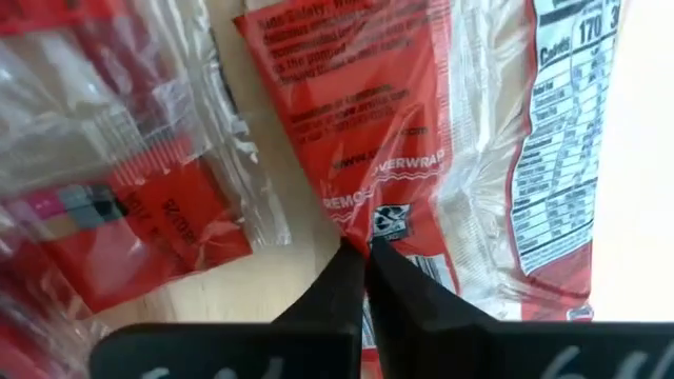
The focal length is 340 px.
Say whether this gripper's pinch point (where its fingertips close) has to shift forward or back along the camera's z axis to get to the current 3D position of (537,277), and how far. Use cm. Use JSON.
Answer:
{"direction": "forward", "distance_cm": 3.6}

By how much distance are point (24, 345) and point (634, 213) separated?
0.234 m

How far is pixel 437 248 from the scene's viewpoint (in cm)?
11.8

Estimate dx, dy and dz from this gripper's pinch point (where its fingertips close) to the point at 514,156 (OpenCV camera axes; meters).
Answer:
(0.050, -0.030, 0.006)

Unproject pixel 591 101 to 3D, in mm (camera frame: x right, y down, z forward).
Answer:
(87, -30, 114)

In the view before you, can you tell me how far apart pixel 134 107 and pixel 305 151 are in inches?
1.55

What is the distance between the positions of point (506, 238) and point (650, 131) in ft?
0.254

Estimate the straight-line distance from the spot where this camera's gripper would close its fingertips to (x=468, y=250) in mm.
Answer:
43

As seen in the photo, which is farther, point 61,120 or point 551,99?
point 551,99

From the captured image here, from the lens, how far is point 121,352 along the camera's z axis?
0.113ft

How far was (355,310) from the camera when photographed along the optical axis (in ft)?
0.206

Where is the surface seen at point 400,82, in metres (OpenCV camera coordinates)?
(0.017, -0.027, 0.086)

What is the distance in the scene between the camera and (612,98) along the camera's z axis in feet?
0.403

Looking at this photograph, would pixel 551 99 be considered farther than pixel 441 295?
Yes

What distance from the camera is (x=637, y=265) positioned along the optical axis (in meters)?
0.180

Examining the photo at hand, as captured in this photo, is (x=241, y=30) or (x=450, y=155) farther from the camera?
(x=450, y=155)

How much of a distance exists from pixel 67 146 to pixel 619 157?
187mm

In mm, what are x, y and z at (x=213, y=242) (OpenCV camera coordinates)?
(-33, 14, 92)

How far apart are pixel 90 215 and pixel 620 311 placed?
0.258m

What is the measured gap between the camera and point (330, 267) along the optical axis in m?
0.081

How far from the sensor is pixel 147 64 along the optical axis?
0.071m

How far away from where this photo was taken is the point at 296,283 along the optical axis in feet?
0.350

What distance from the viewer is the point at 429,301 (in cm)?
6.5

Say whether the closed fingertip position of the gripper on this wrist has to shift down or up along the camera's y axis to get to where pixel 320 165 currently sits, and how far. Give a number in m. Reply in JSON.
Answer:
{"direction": "up", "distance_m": 0.025}

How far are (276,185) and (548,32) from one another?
89mm
